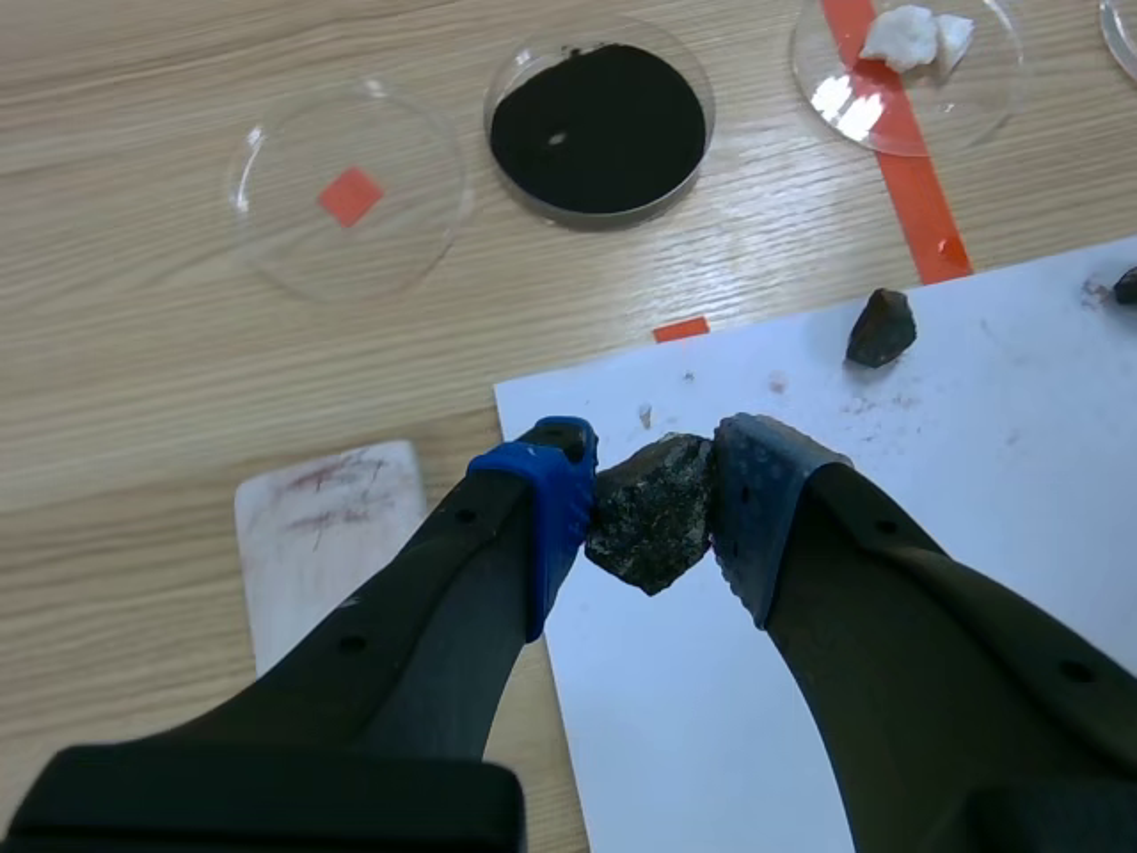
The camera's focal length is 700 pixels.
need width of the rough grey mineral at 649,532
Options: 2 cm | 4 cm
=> 2 cm
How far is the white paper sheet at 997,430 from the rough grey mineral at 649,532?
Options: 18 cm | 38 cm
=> 18 cm
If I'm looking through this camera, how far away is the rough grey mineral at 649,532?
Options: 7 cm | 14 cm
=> 14 cm
